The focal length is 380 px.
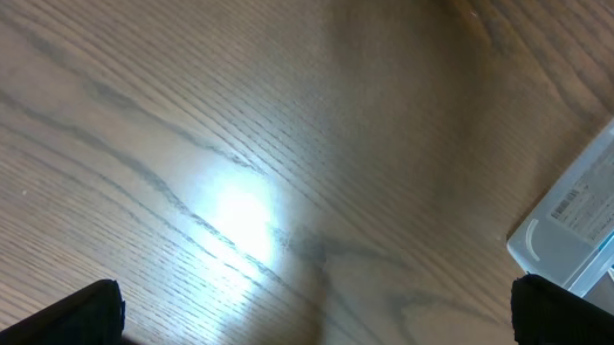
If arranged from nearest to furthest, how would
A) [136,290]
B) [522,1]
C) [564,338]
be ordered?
[564,338], [522,1], [136,290]

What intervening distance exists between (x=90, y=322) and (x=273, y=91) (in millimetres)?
227

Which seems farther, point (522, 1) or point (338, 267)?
point (338, 267)

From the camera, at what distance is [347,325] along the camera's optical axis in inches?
13.61

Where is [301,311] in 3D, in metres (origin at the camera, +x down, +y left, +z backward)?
(0.124, 0.005, -0.343)

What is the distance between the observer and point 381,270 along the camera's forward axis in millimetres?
330

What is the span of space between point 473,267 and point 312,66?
0.220 m

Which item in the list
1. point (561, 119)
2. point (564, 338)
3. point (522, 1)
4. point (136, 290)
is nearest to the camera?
point (564, 338)

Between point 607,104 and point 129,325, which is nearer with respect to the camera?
point 607,104

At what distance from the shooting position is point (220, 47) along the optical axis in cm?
28.3

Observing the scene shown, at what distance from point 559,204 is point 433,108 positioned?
122 millimetres

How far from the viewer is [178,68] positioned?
0.288m

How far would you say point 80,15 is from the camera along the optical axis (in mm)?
280

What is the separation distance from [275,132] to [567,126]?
234mm

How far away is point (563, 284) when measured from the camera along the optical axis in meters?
0.232

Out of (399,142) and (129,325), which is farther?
(129,325)

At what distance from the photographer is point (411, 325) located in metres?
0.344

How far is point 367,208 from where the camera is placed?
0.314 metres

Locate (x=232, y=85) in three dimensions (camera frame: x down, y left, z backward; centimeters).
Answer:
(-6.6, 5.6, -29.0)

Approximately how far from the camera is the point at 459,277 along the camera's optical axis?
330mm

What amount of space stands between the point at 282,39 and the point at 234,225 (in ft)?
0.506

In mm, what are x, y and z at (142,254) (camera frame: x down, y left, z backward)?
(69, 139, -331)
